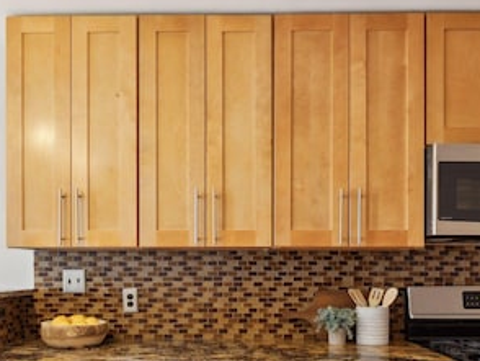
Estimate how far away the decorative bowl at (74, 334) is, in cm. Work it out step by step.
Opposite edges: (39, 335), (108, 334)
True size ≈ 28.1 cm
Size in the image = √((108 − 39)² + (335 − 334)²) = 69 px
Focal length ≈ 580 px
Distance = focal length × true size ÷ size in the image = 580 × 28.1 ÷ 69 = 236.2 cm
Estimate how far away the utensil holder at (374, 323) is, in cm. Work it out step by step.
Opposite edges: (372, 306), (372, 346)
True size ≈ 17.1 cm
Size in the image = 346 − 306 = 40 px
Distance = focal length × true size ÷ size in the image = 580 × 17.1 ÷ 40 = 247.9 cm
